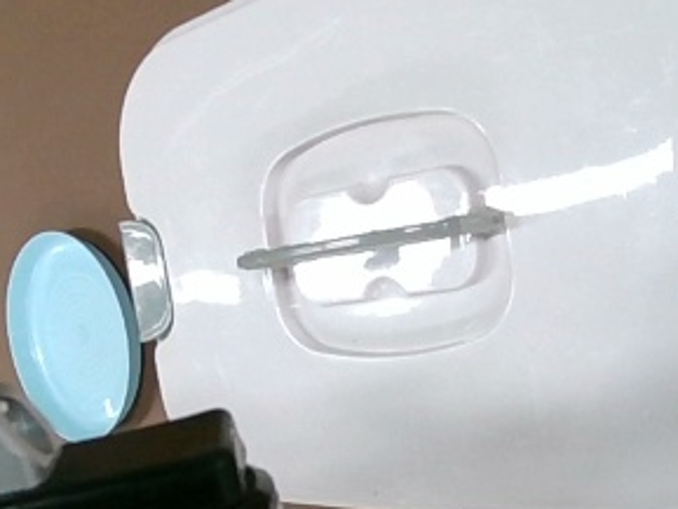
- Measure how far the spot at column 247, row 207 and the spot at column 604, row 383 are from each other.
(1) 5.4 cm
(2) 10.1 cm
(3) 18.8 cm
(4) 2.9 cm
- 3
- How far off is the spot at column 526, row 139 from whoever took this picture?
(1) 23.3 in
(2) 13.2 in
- 2
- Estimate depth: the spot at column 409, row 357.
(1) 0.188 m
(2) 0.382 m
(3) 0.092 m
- 2
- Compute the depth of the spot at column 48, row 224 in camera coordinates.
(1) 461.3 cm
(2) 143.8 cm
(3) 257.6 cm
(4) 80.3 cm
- 4
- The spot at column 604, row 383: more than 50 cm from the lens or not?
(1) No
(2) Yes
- 1
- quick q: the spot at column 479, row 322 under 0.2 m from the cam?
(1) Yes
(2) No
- 2
